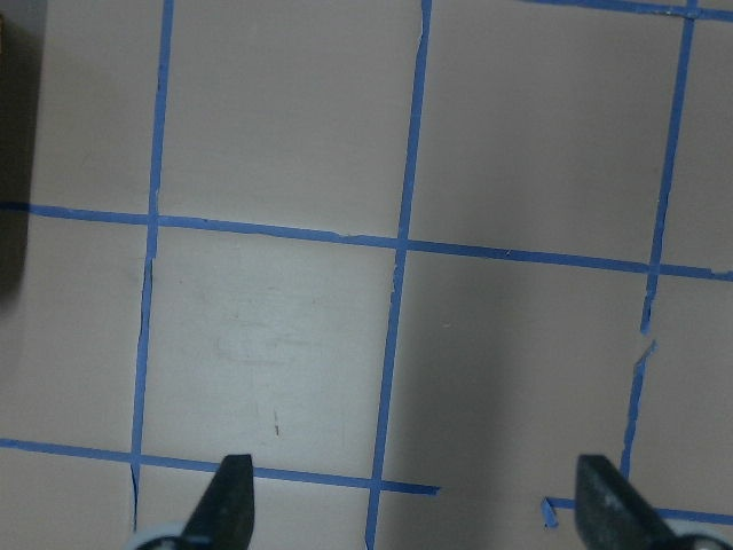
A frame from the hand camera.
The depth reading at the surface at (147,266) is 511 mm.
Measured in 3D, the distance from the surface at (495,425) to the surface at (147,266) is 370 mm.
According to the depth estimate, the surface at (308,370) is 522 mm from the camera.
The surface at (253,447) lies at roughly 532 mm from the camera.
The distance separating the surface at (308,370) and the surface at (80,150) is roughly 296 mm.
